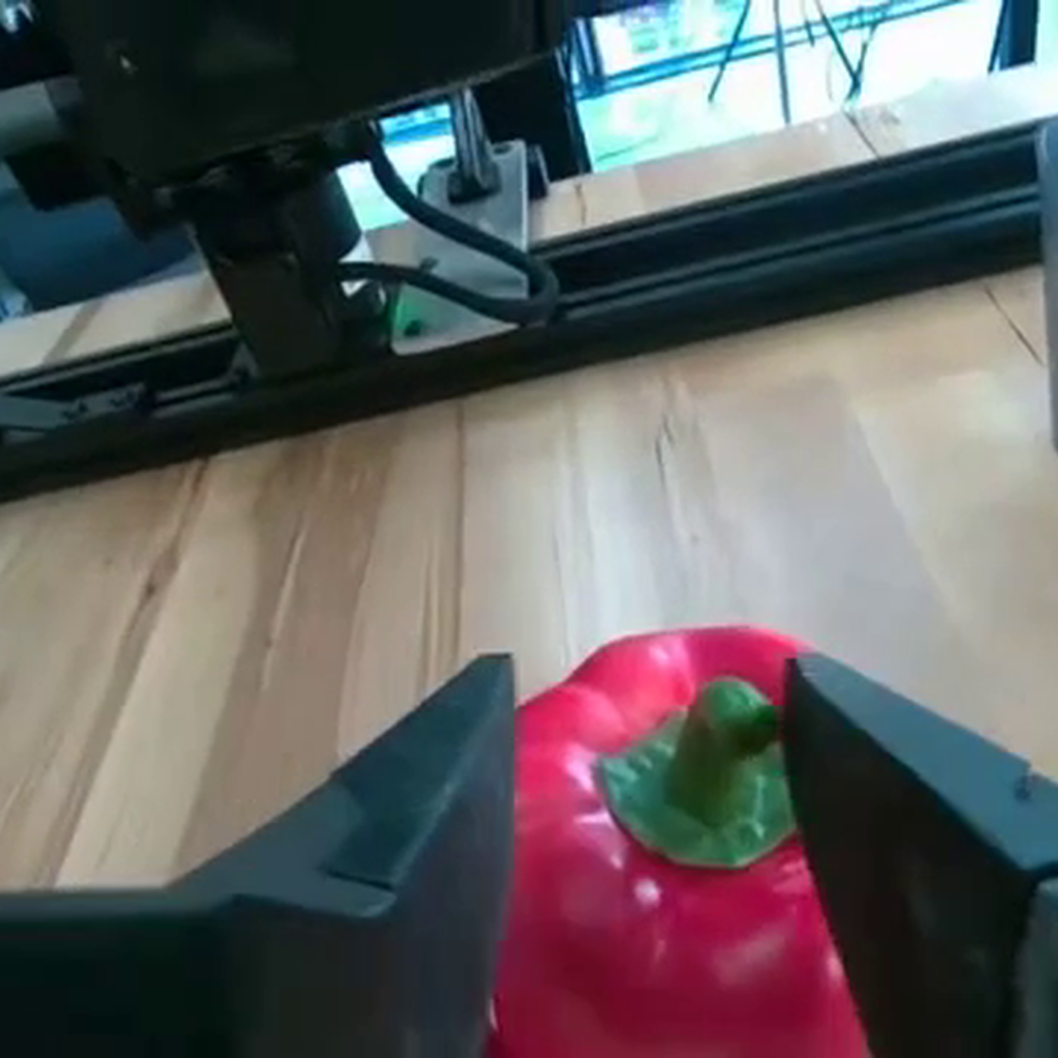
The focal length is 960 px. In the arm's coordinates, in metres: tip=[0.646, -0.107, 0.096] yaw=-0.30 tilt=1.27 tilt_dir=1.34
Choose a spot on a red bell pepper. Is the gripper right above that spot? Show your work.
Red bell pepper: at (683, 839)
Going straight down, the gripper lands at: (682, 746)
Error right in the image ~ -0.002 m
Error up in the image ~ -0.007 m
Image right, in the arm's axes = (cos(yaw), sin(yaw)) = (cos(-0.30), sin(-0.30)) = (0.955, -0.296)
Image up, in the arm's axes = (-sin(yaw), cos(yaw)) = (0.296, 0.955)
Move = error right * image right + error up * image up = -0.002 * (0.955, -0.296) + (-0.007) * (0.296, 0.955) = (-0.004, -0.006) m
New position = tip + move = (0.646, -0.107) + (-0.004, -0.006) = (0.642, -0.113) m
Distance to move = sqrt((-0.004)**2 + (-0.006)**2) = 0.007 m
Lined up (within 0.02 m)? 0.007 < 0.02, so yes
